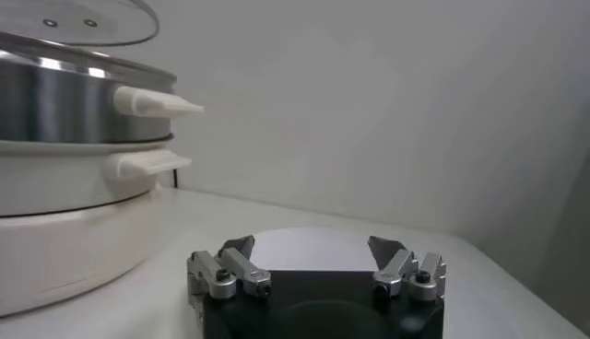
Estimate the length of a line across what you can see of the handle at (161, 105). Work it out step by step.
Real size ~ 8.5 cm
Edge pixels: (114, 98), (199, 112)
Size in pixels = sqrt((199 - 114)**2 + (112 - 98)**2) = 86 px
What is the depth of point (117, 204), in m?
0.291
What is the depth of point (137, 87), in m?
0.279
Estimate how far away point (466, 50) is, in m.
0.584
